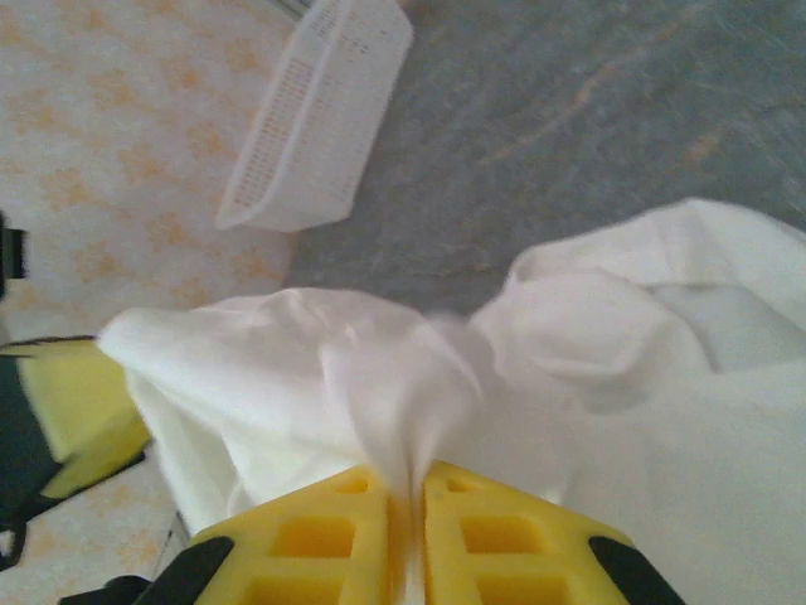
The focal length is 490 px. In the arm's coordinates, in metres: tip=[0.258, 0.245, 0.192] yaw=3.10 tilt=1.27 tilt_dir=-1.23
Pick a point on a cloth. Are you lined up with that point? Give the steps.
Cloth: pixel (625, 385)
Spot straight below the gripper: (761, 564)
Error right in the image ≈ -0.024 m
Error up in the image ≈ 0.077 m
Image right, in the arm's axes = (cos(yaw), sin(yaw)) = (cos(3.10), sin(3.10)) = (-0.999, 0.042)
Image up, in the arm's axes = (-sin(yaw), cos(yaw)) = (-0.042, -0.999)
Move = error right × image right + error up × image up = -0.024 × (-0.999, 0.042) + 0.077 × (-0.042, -0.999) = (0.021, -0.078) m
Goal = tip + move = (0.258, 0.245) + (0.021, -0.078) = (0.279, 0.167) m
Distance to move = √(0.021² + (-0.078)²) = 0.081 m
Lined up (within 0.02 m)? 0.081 ≥ 0.02, so no
